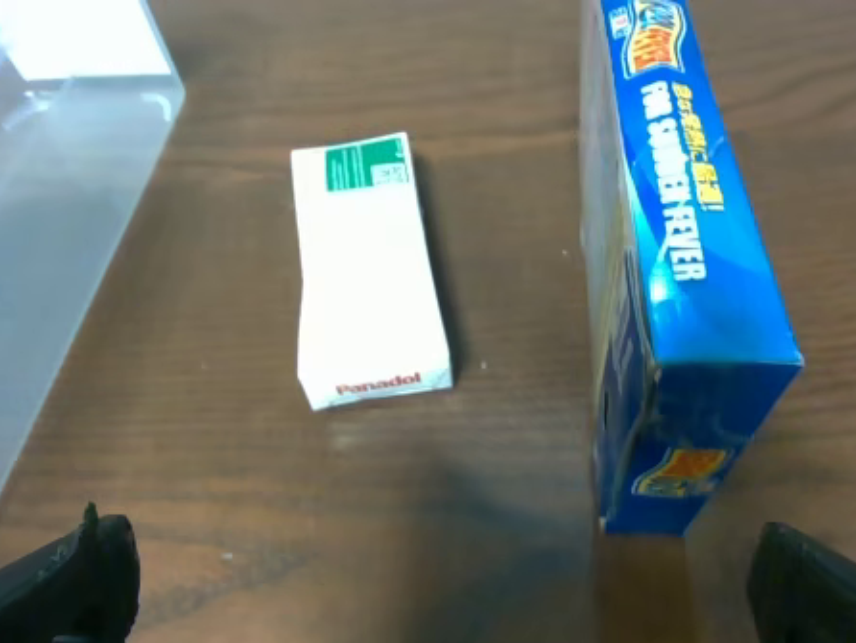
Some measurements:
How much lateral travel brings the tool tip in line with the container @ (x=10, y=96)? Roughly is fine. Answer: Left 7 in.
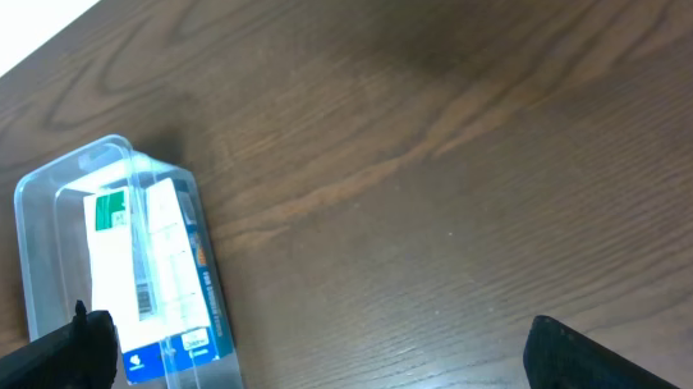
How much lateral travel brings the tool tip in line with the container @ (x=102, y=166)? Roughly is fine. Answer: Left 8 in.
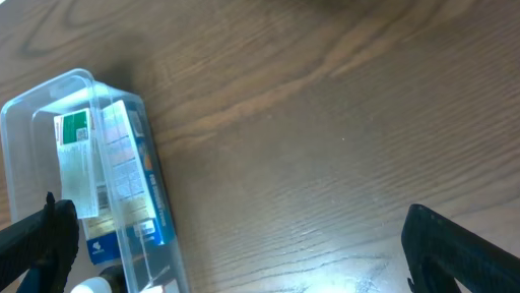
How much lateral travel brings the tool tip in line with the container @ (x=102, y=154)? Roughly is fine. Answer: Left 6 in.
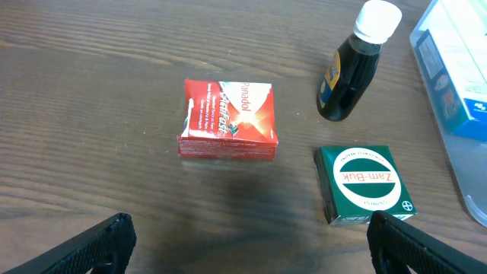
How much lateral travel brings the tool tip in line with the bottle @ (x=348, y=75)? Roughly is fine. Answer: Right 4 in.
